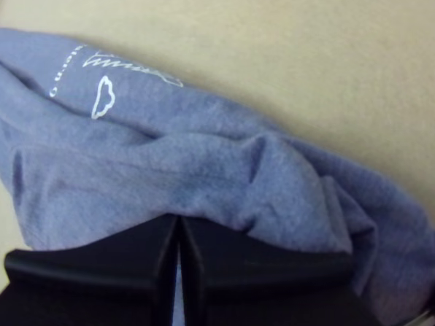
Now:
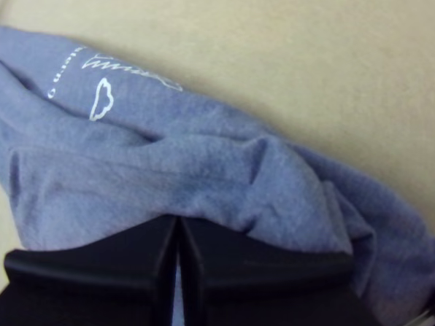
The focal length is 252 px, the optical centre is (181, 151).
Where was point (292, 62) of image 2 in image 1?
[291, 54]
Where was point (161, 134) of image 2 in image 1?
[163, 131]
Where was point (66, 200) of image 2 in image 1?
[69, 197]
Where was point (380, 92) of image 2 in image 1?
[379, 82]
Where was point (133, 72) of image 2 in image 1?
[133, 69]
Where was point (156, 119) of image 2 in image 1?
[158, 116]
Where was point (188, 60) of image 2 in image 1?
[189, 55]
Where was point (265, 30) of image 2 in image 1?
[264, 24]
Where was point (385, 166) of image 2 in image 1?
[386, 155]
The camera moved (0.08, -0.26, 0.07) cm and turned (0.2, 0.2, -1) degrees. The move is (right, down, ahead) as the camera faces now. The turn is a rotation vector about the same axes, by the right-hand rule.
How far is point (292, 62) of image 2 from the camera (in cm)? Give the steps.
Match in image 1: (291, 54)
Lens distortion: too large to triangulate
Estimated depth ≈ 9.2 cm
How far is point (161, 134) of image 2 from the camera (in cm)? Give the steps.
Match in image 1: (163, 131)
Lens distortion: small
Without the rotation = (163, 131) rotated by (-0.2, -0.2, 1) degrees = (162, 132)
Shift in y = 132 - 134 = -2 px, too small to triangulate
Estimated depth ≈ 11.1 cm
